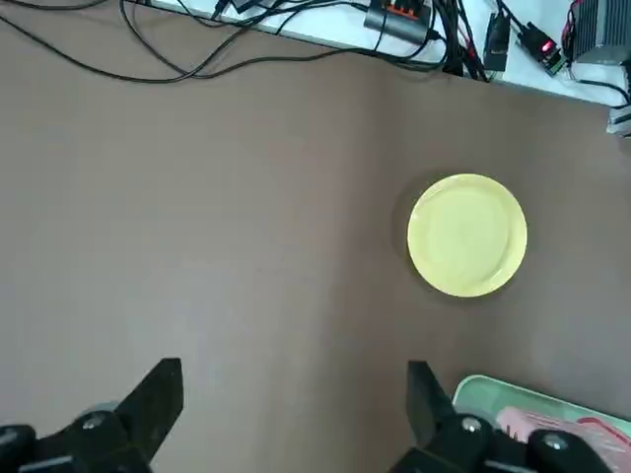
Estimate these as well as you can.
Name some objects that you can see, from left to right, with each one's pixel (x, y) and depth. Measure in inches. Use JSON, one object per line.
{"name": "yellow plate", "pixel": [467, 234], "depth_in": 23.2}
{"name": "green plastic tray", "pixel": [477, 393], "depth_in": 23.3}
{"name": "black electronic adapter", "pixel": [497, 41], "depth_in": 23.2}
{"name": "black electronic adapter", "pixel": [544, 50], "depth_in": 23.1}

